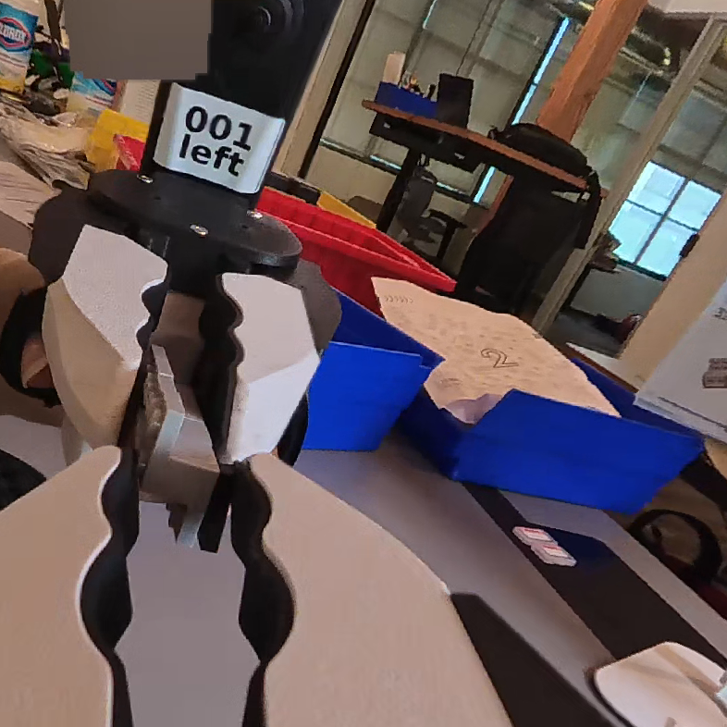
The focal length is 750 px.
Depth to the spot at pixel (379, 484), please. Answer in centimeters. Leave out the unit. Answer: 64.3
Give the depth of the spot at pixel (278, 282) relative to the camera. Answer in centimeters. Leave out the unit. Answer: 23.7
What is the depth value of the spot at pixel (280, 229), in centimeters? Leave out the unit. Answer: 27.1
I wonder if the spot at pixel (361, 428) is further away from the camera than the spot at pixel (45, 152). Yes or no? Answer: no
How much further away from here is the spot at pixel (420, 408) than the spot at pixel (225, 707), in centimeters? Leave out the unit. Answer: 45.1
